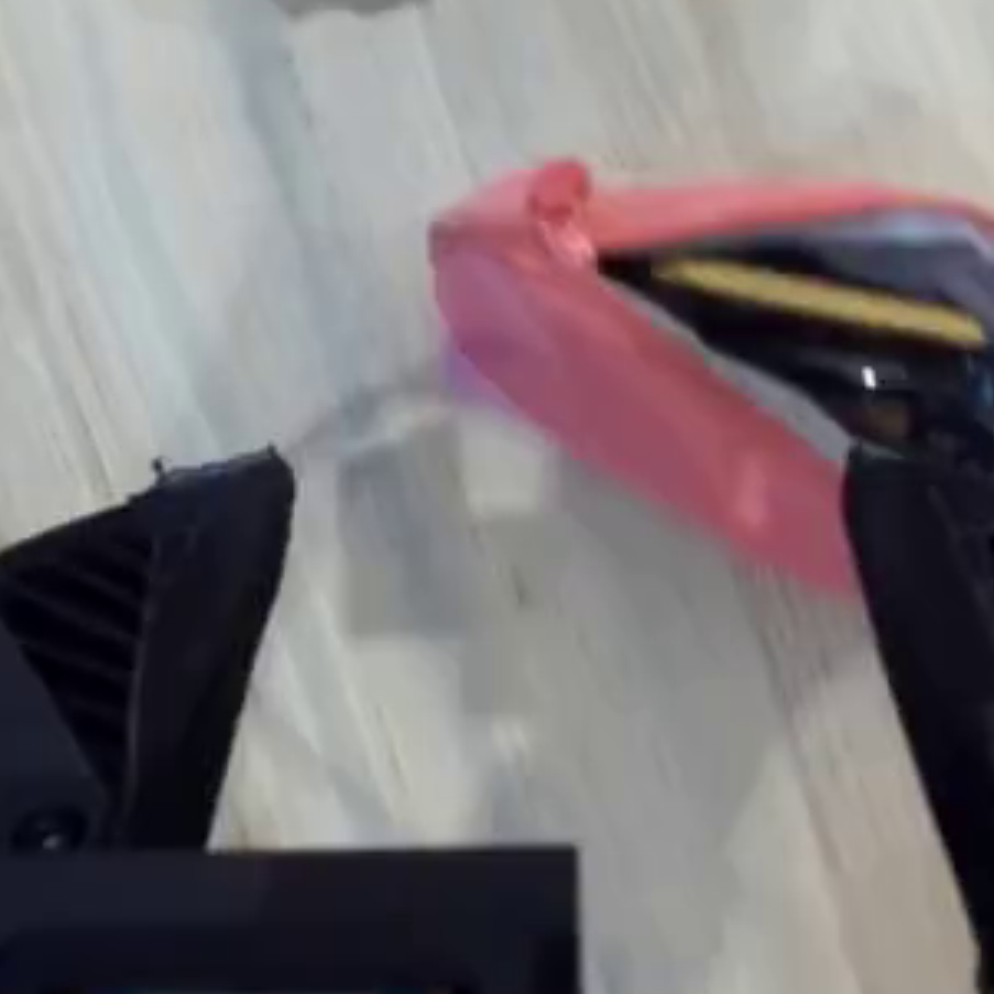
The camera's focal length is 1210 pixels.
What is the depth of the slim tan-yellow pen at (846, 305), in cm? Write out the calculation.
True size ≈ 10.6 cm
Edge pixels: (663, 267), (983, 334)
Size in pixels = √((983 − 663)² + (334 − 267)²) = 327 px
Distance = focal length × true size ÷ size in pixels = 1210 × 10.6 ÷ 327 = 39.2 cm
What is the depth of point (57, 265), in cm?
42.2
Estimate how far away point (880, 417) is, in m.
0.39
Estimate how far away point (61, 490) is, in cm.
42.8
